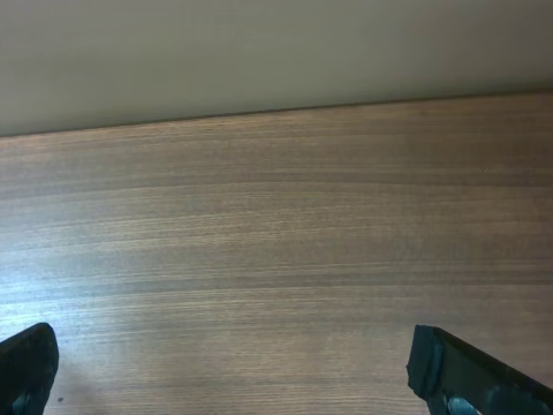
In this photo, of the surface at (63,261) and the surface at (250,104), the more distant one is the surface at (250,104).
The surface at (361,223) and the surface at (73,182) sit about 37.2 centimetres from each other.
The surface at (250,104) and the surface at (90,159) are 23.0 centimetres apart.
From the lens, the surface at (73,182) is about 46.9 centimetres away.
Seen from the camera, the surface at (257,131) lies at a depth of 50.2 centimetres.
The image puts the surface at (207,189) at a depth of 46.9 centimetres.
